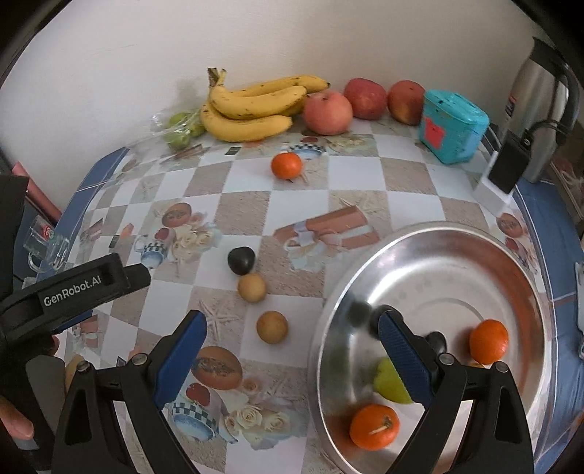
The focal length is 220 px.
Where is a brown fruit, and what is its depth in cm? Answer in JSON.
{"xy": [272, 326], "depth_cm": 16.6}
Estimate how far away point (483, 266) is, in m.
0.160
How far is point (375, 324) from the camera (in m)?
0.162
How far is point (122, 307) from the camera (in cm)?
22.0
